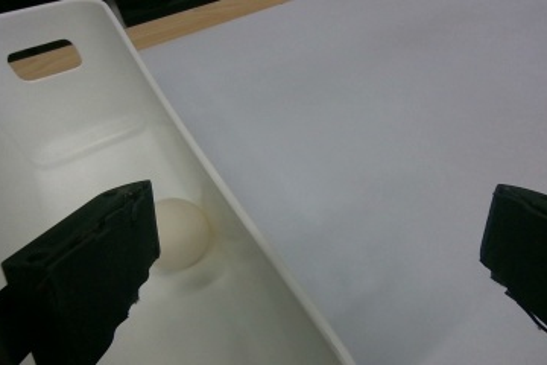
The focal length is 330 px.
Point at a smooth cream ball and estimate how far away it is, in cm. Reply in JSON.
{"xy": [183, 222], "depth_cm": 18.4}
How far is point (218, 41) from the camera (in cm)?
35.6
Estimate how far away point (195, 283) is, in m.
0.19
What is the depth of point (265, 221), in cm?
21.8
